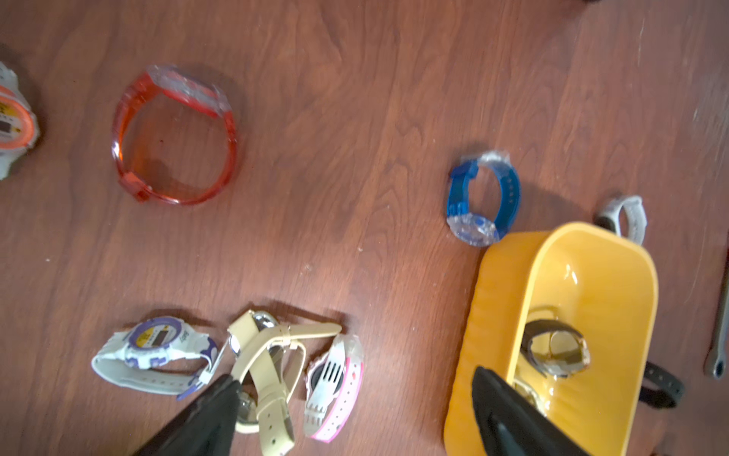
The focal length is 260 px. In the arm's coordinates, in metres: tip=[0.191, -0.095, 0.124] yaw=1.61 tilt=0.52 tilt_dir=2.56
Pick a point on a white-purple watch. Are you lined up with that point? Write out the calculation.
White-purple watch: at (163, 339)
Going straight down, the gripper lands at: (314, 293)
Error right in the image ≈ -0.096 m
Error up in the image ≈ -0.014 m
Image right, in the arm's axes = (cos(yaw), sin(yaw)) = (cos(1.61), sin(1.61)) = (-0.039, 0.999)
Image up, in the arm's axes = (-sin(yaw), cos(yaw)) = (-0.999, -0.039)
Move = error right × image right + error up × image up = -0.096 × (-0.039, 0.999) + (-0.014) × (-0.999, -0.039) = (0.018, -0.095) m
Target = tip + move = (0.191, -0.095) + (0.018, -0.095) = (0.209, -0.190) m
Distance to move = √(0.018² + (-0.095)²) = 0.097 m
Lined up (within 0.02 m)? 0.097 ≥ 0.02, so no
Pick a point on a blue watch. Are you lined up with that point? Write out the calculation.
Blue watch: at (479, 231)
Going straight down, the gripper lands at: (314, 293)
Error right in the image ≈ 0.132 m
Error up in the image ≈ 0.044 m
Image right, in the arm's axes = (cos(yaw), sin(yaw)) = (cos(1.61), sin(1.61)) = (-0.039, 0.999)
Image up, in the arm's axes = (-sin(yaw), cos(yaw)) = (-0.999, -0.039)
Move = error right × image right + error up × image up = 0.132 × (-0.039, 0.999) + 0.044 × (-0.999, -0.039) = (-0.049, 0.130) m
Target = tip + move = (0.191, -0.095) + (-0.049, 0.130) = (0.142, 0.035) m
Distance to move = √((-0.049)² + 0.130²) = 0.139 m
Lined up (within 0.02 m)? 0.139 ≥ 0.02, so no
